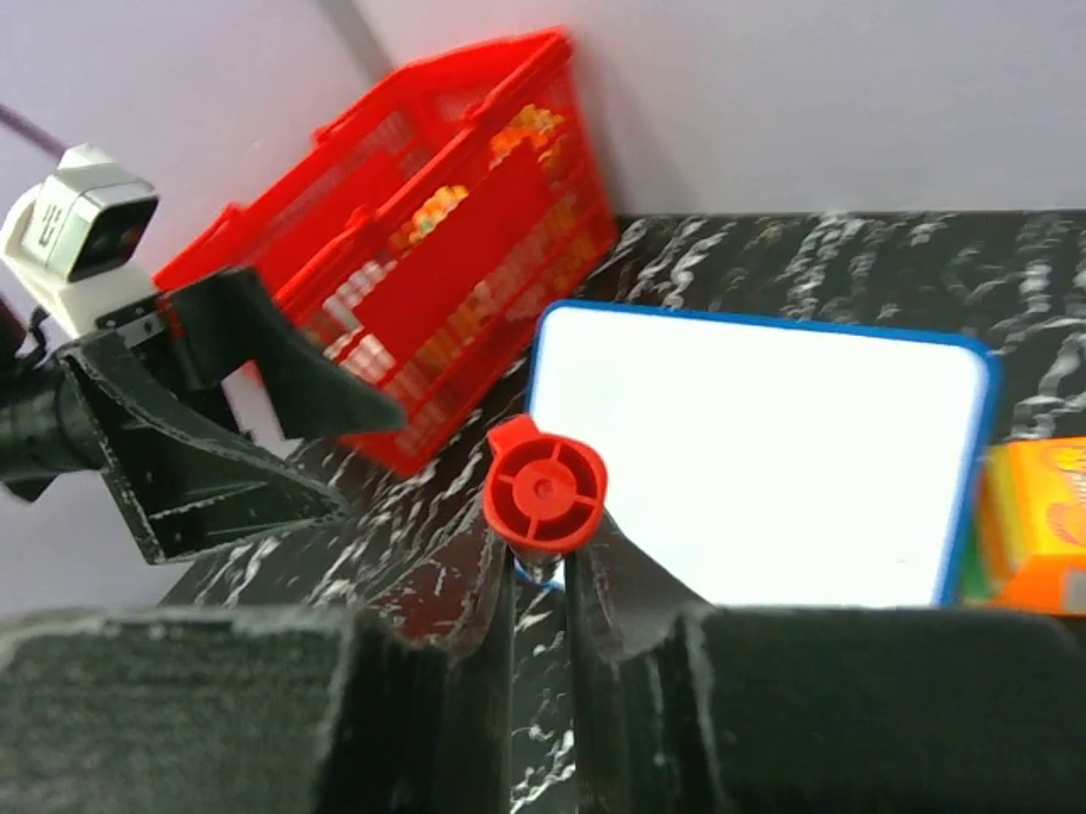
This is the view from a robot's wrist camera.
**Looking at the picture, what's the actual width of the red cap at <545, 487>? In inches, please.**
0.7 inches

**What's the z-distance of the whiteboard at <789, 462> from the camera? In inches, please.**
14.7 inches

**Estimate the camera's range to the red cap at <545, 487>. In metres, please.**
0.102 metres

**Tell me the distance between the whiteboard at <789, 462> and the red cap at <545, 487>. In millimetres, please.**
303 millimetres

